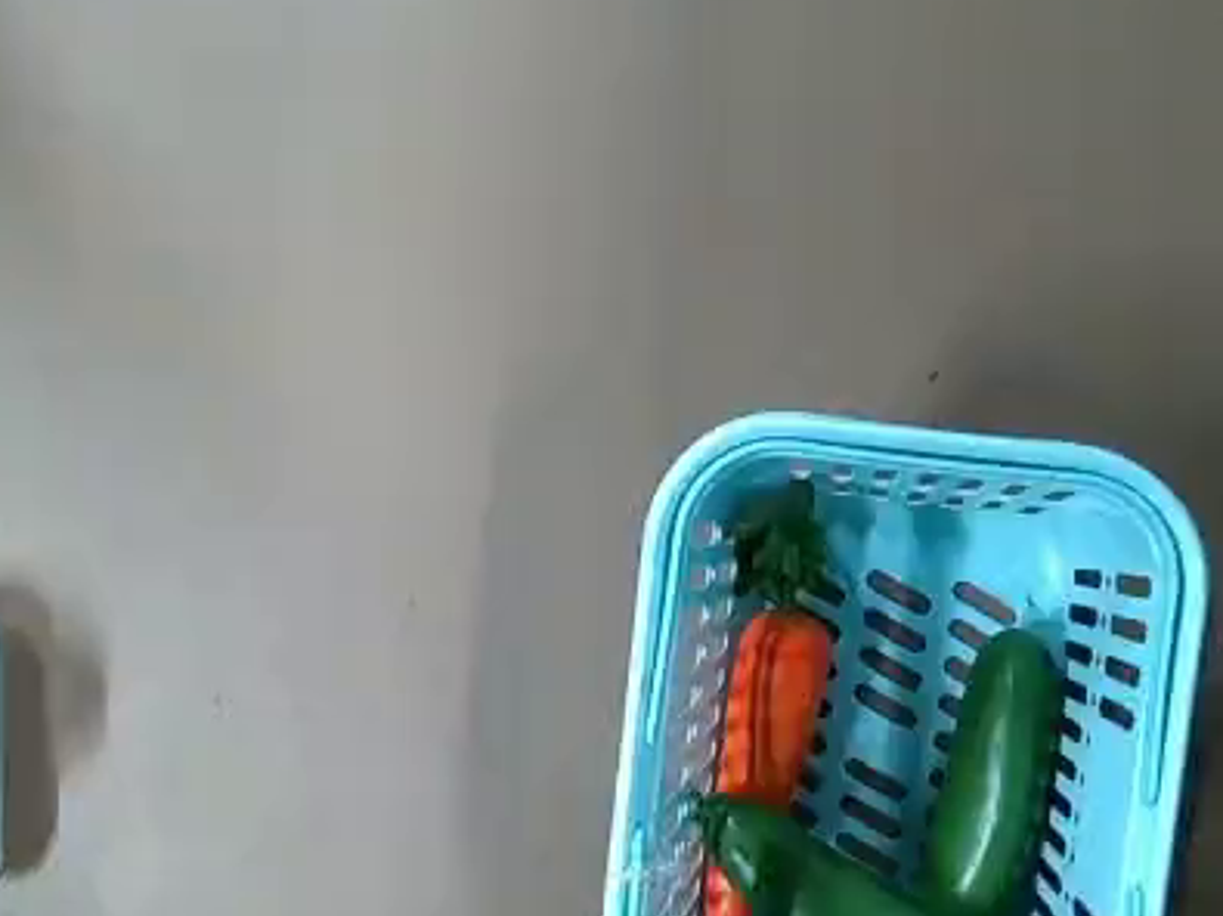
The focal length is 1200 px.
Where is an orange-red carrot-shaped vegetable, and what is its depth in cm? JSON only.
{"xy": [772, 707], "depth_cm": 54.0}
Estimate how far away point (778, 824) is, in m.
0.53
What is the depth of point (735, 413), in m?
0.57
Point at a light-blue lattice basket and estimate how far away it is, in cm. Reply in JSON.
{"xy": [667, 877], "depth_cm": 48.7}
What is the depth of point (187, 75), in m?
0.58
